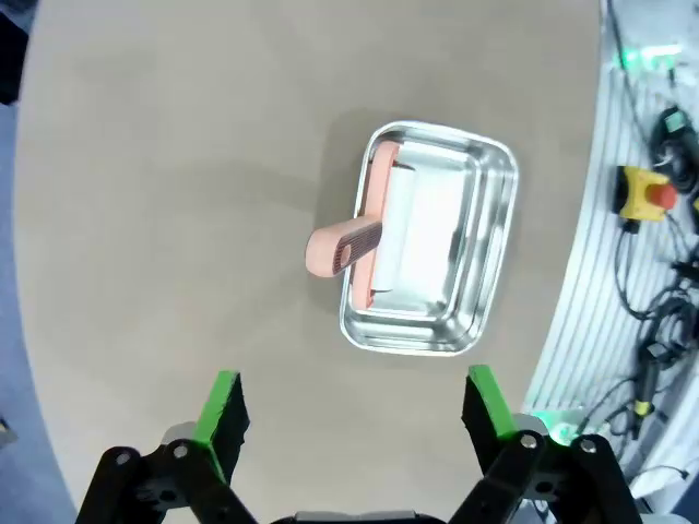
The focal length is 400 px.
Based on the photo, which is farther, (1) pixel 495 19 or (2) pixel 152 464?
(1) pixel 495 19

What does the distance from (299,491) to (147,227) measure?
0.35m

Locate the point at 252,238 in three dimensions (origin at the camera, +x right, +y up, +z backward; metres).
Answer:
(-0.085, 0.026, -0.346)

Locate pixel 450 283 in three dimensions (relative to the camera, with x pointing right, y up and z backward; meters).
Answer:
(0.098, -0.015, -0.372)

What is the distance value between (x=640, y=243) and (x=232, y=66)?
2.167 ft

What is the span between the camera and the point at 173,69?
11.66 inches

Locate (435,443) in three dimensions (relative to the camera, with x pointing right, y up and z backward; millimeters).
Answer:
(103, -208, -431)

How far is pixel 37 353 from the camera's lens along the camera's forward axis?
35.1 centimetres

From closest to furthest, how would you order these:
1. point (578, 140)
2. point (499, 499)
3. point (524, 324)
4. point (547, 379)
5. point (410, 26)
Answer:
point (499, 499) < point (410, 26) < point (578, 140) < point (524, 324) < point (547, 379)

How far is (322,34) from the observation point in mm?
303

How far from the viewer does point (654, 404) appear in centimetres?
65.4

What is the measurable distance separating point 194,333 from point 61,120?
0.25m

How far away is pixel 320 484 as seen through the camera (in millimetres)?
432

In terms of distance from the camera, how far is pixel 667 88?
0.47 meters

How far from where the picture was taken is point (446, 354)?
330 millimetres

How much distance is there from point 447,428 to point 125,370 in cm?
36.6

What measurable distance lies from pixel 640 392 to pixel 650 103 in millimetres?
538

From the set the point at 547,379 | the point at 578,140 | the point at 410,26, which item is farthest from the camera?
the point at 547,379

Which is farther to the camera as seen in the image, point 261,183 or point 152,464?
point 261,183

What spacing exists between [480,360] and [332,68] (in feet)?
1.07

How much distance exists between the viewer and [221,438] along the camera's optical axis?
0.10 meters

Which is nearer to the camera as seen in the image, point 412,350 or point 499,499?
point 499,499

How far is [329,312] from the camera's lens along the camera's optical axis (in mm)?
372
